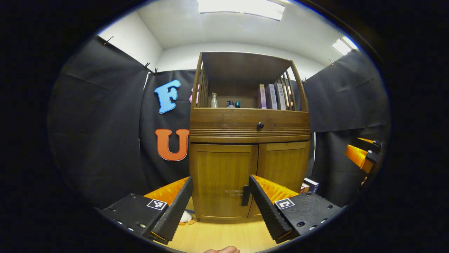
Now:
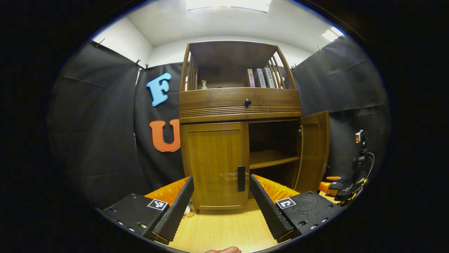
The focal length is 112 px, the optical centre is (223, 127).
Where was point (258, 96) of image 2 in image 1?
[270, 119]
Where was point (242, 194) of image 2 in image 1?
[244, 208]
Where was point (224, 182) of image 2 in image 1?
[228, 197]
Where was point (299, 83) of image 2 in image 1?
[307, 97]
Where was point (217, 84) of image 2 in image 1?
[227, 97]
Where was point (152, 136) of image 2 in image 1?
[157, 144]
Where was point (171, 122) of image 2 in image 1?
[177, 132]
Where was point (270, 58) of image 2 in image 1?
[283, 73]
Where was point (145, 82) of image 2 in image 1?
[153, 87]
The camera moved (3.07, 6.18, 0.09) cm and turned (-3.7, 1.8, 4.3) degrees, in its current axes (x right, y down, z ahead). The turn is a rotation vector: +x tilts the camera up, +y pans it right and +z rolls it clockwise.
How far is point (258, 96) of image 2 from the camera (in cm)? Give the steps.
Match in image 1: (270, 119)
Lens distortion: too large to triangulate
Depth ≈ 42.4 cm
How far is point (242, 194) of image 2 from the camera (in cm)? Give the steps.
Match in image 1: (244, 208)
Lens distortion: too large to triangulate
Depth ≈ 42.7 cm
